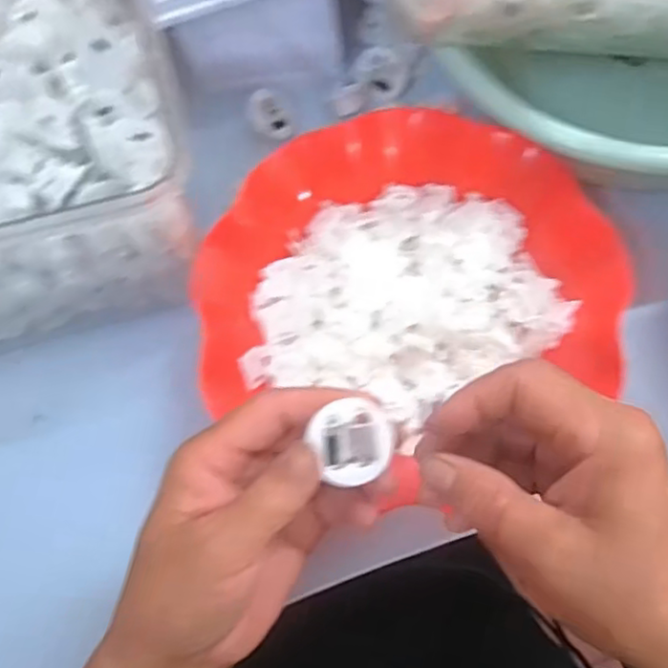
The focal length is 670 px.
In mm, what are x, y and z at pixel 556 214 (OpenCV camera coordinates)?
(129, -66, 378)

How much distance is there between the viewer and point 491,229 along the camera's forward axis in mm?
389

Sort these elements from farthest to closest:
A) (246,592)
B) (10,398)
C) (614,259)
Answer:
(10,398) → (614,259) → (246,592)

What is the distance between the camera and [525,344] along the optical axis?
38.3 cm

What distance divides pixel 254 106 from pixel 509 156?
0.179 m

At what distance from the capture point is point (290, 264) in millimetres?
399

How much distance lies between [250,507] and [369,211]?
22.1cm

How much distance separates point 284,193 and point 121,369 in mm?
154

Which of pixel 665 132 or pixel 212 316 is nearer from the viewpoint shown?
pixel 212 316

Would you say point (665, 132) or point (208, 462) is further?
point (665, 132)

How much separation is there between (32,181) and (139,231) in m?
0.057

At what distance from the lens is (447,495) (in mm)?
230

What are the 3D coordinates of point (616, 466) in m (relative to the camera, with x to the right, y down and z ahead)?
(0.091, 0.043, 0.200)

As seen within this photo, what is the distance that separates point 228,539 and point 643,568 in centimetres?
14.5

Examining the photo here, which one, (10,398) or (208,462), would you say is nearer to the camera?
(208,462)

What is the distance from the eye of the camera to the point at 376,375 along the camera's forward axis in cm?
38.9

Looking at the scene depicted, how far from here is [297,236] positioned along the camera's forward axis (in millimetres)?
399

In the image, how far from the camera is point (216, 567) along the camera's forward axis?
0.241 m

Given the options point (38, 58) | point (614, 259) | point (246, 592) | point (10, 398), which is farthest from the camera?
point (10, 398)

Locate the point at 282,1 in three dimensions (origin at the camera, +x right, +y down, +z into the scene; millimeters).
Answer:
(-26, -192, 430)

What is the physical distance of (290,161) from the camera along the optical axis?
15.63 inches

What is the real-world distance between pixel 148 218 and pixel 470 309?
179 mm

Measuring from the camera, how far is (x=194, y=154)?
46.9 cm
